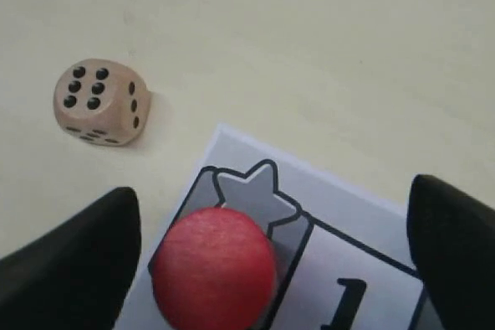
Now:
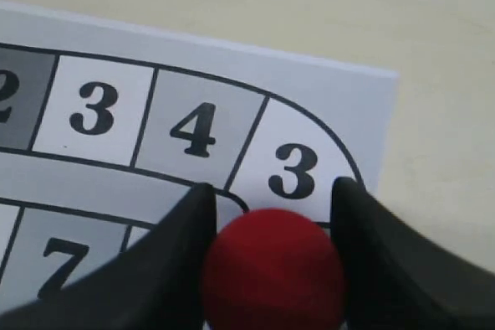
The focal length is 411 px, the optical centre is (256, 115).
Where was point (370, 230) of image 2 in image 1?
on the gripper
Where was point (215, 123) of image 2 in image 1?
out of view
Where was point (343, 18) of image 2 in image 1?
out of view
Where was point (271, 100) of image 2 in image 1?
out of view
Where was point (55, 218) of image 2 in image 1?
out of view
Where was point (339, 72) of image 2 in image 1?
out of view
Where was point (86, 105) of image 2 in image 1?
out of view
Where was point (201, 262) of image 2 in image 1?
on the gripper
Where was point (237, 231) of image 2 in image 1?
moved
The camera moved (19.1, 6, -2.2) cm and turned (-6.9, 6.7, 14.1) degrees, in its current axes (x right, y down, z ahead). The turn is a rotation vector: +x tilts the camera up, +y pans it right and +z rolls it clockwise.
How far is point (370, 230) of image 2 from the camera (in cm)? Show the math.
Match in image 1: it moves with the camera, so can't triangulate
Estimated depth ~ 8.5 cm
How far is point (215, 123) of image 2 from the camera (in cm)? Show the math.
Match in image 1: out of view, so can't triangulate
Estimated depth ~ 17.6 cm
